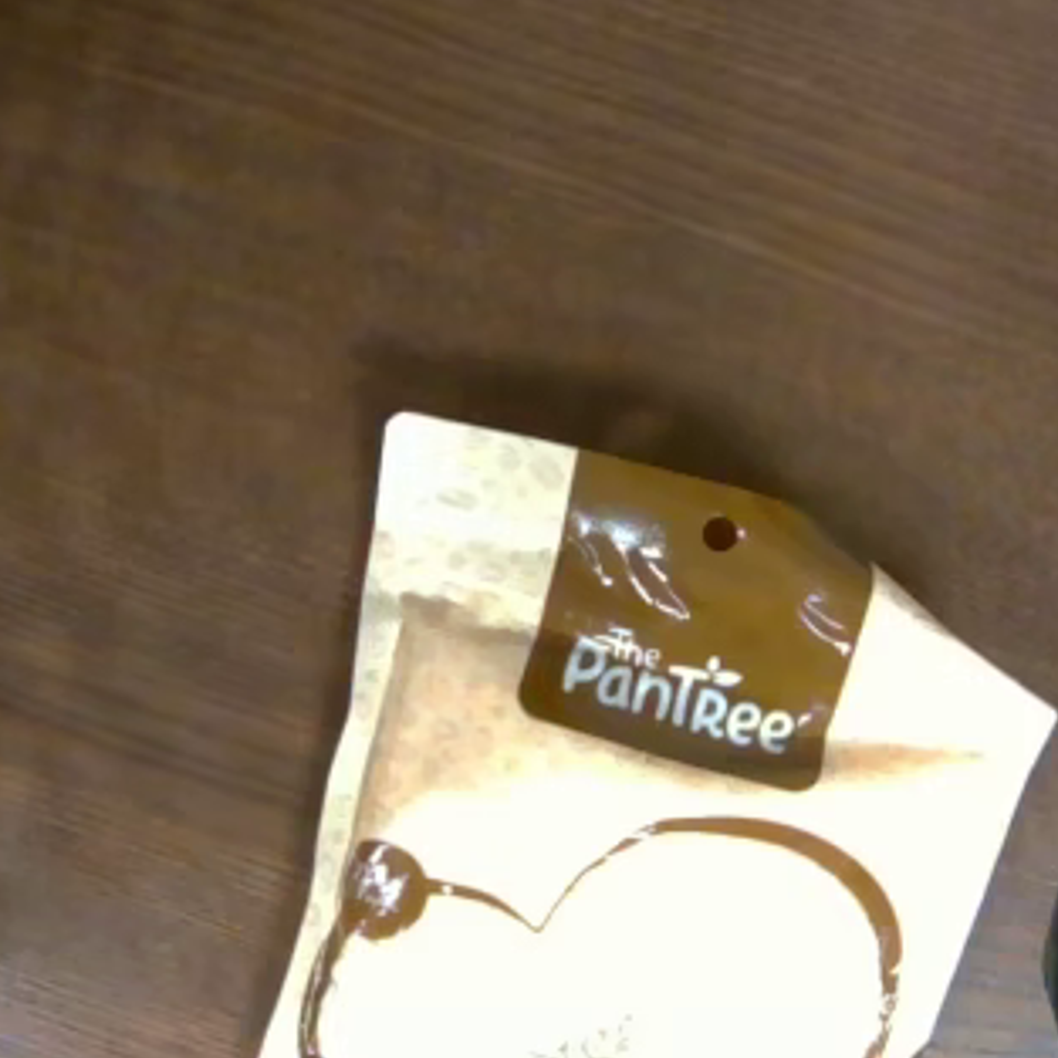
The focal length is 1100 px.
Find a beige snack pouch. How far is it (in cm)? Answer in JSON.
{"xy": [687, 755], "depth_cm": 24.6}
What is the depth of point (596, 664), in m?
0.252
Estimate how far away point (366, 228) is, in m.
0.277
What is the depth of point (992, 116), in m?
0.274
